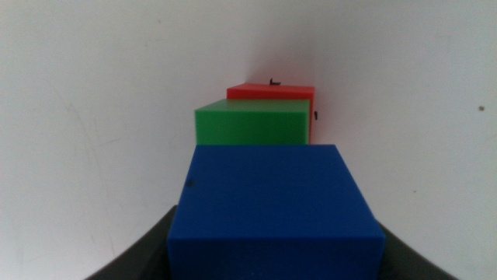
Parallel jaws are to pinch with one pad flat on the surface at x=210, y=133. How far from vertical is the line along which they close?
10 degrees
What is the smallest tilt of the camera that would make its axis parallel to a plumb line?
17 degrees
